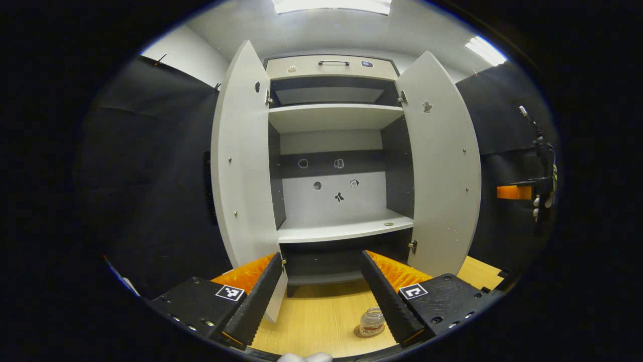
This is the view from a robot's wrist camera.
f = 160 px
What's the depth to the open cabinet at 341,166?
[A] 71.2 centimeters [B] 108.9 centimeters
A
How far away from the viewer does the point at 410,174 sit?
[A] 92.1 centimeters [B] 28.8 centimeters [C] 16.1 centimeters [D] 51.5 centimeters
D
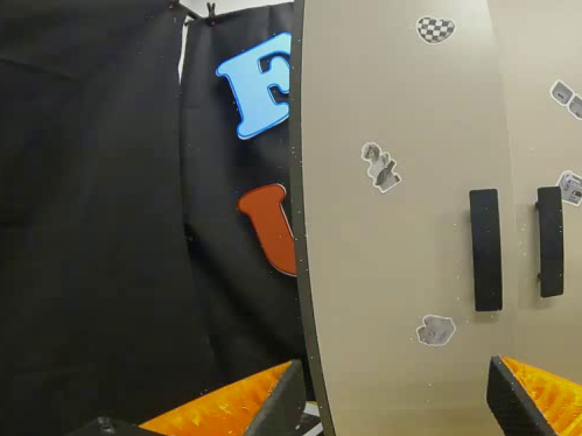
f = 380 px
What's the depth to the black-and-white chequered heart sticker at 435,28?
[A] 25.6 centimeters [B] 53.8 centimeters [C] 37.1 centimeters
C
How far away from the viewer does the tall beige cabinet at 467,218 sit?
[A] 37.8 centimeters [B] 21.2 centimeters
A
